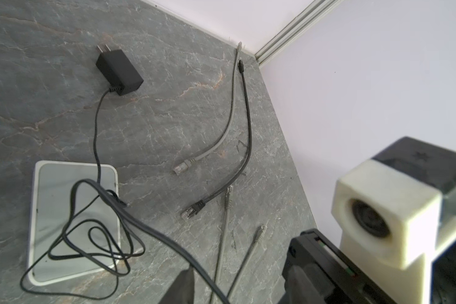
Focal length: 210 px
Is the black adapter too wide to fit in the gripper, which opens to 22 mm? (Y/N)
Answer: Y.
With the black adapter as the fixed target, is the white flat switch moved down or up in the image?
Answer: up
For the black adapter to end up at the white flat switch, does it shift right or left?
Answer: left
